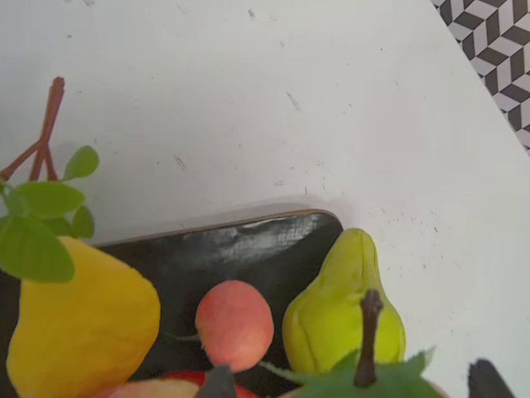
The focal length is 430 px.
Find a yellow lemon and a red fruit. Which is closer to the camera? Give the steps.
Yellow lemon: pixel (90, 322), depth ≈ 17.2 cm
Red fruit: pixel (231, 313), depth ≈ 21.4 cm
Compare the depths: 17.2 < 21.4
Answer: yellow lemon
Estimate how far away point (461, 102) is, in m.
0.43
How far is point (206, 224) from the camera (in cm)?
25.3
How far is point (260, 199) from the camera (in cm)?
29.0
